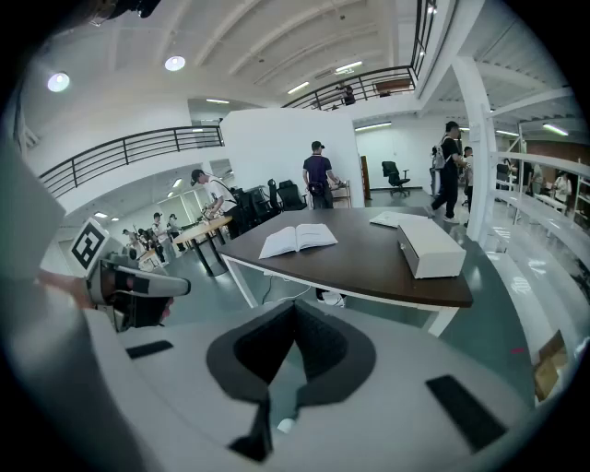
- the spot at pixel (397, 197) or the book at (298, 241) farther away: the spot at pixel (397, 197)
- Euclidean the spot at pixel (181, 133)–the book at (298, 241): 5.03 meters
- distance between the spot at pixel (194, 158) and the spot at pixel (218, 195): 2.85 meters
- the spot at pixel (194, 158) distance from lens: 3.39 meters
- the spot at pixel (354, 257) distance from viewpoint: 0.50 meters
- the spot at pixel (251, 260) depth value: 0.66 meters
